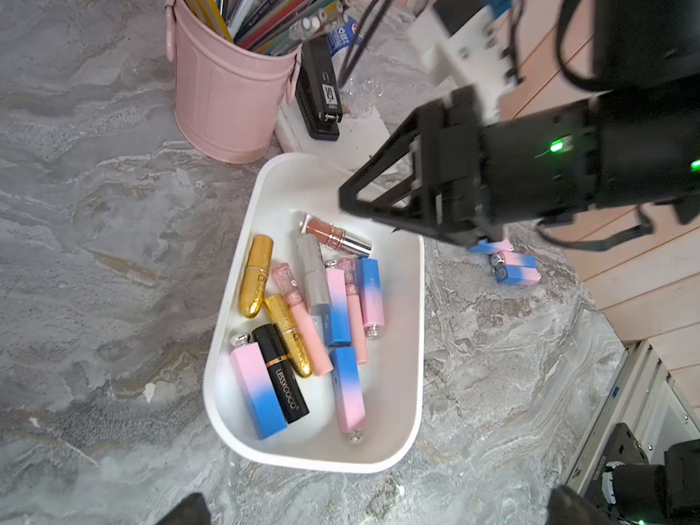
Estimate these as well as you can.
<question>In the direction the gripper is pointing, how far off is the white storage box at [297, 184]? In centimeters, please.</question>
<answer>27.5 centimeters</answer>
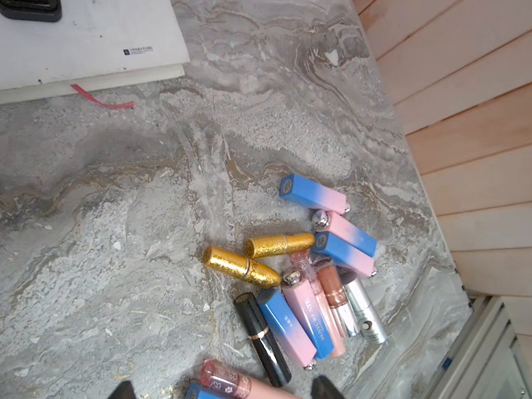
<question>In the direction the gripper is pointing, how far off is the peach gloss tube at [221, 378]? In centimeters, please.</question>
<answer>9.1 centimeters</answer>
